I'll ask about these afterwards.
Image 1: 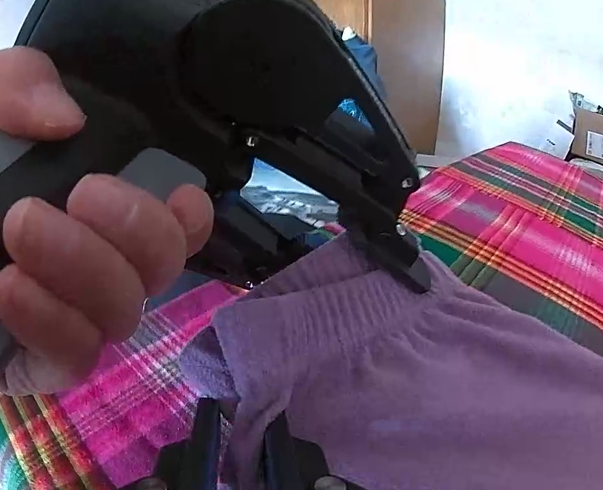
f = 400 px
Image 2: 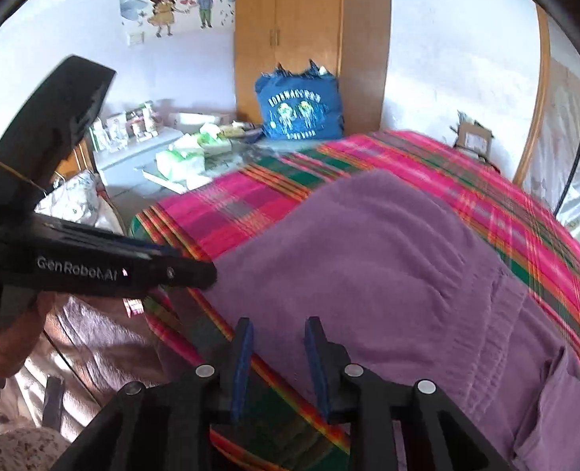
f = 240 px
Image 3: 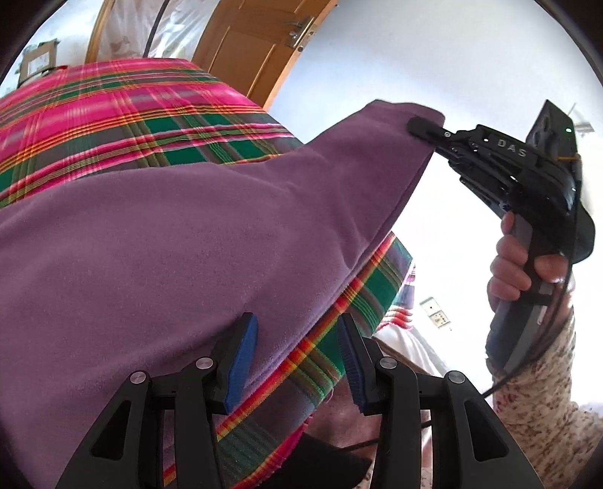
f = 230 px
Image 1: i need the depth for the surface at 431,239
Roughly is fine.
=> about 29 centimeters
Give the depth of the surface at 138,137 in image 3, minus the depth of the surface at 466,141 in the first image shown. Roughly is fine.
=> -129 centimeters
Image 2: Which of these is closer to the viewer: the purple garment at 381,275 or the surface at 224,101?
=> the purple garment at 381,275
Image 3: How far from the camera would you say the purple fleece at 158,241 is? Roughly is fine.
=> about 12 centimeters
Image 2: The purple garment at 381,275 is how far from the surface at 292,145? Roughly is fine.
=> about 70 centimeters
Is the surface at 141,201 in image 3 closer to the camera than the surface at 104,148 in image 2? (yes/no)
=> yes
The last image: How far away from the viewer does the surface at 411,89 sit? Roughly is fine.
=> about 71 centimeters
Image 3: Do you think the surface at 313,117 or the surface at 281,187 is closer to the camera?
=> the surface at 281,187
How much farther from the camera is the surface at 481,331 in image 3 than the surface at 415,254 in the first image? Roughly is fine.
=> 82 centimeters
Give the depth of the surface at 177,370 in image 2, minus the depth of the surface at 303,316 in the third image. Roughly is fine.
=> 2 centimeters
